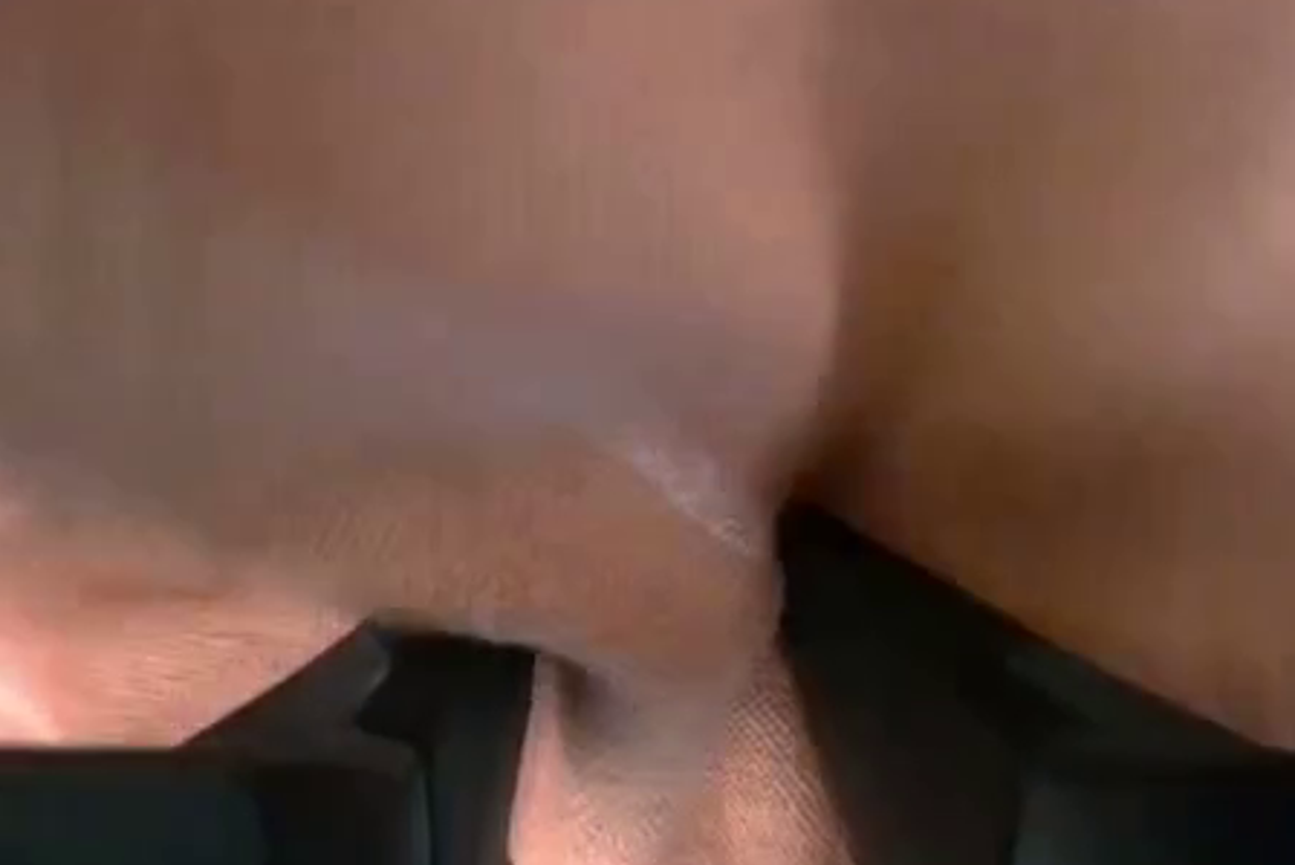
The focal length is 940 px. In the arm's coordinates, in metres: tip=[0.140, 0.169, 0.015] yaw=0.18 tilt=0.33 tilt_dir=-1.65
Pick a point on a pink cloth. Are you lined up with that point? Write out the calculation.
Pink cloth: pixel (643, 649)
Where the gripper would land: (672, 548)
Error right in the image ≈ -0.003 m
Error up in the image ≈ -0.004 m
Image right, in the arm's axes = (cos(yaw), sin(yaw)) = (cos(0.18), sin(0.18)) = (0.984, 0.179)
Image up, in the arm's axes = (-sin(yaw), cos(yaw)) = (-0.179, 0.984)
Move = error right * image right + error up * image up = -0.003 * (0.984, 0.179) + (-0.004) * (-0.179, 0.984) = (-0.002, -0.004) m
Target = tip + move = (0.140, 0.169) + (-0.002, -0.004) = (0.138, 0.165) m
Distance to move = sqrt((-0.002)^2 + (-0.004)^2) = 0.004 m
Lined up (within 0.02 m)? 0.004 < 0.02, so yes
